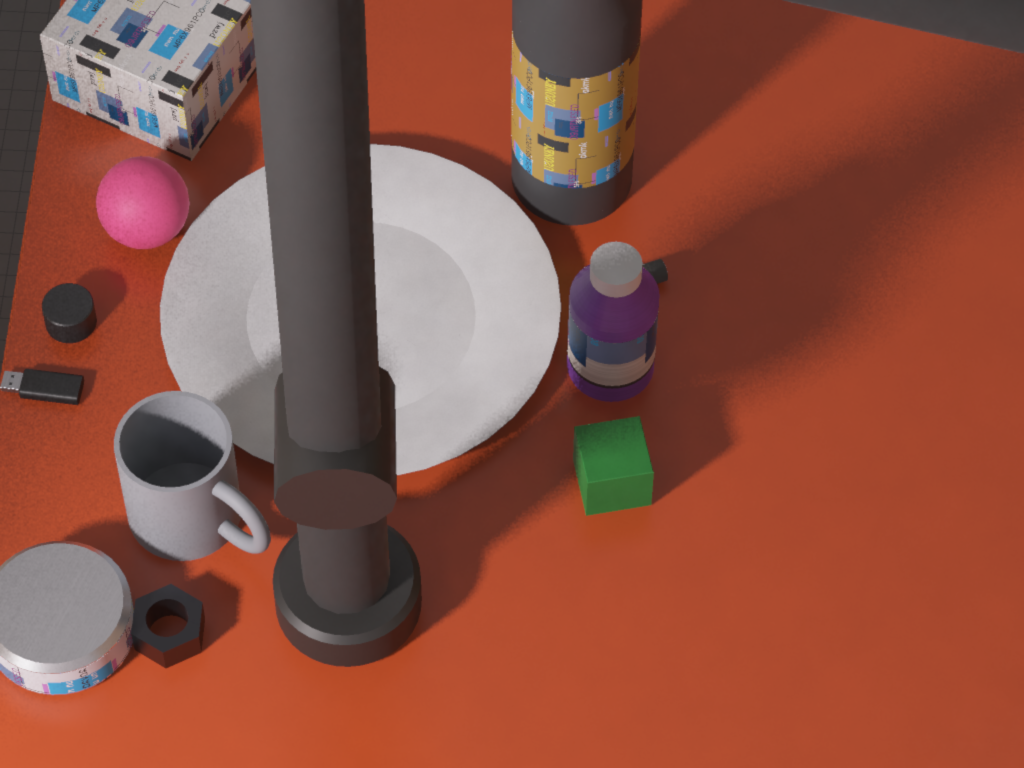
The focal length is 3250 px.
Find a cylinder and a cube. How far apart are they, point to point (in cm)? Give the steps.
Cylinder: pixel (69, 313), depth ≈ 195.7 cm
Cube: pixel (613, 465), depth ≈ 188.0 cm
Offset in the image plane ≈ 33.8 cm
Depth offset = 195.7 - 188.0 = 7.7 cm
Total distance = sqrt(offset in the image plane^2 + depth offset^2) = sqrt(33.8^2 + 7.7^2) = 34.7 cm
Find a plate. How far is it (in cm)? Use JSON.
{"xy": [432, 302], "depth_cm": 198.2}
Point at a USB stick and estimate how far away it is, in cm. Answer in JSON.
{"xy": [44, 386], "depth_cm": 194.3}
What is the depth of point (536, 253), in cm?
198.8
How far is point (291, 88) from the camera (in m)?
1.419
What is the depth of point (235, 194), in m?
2.011
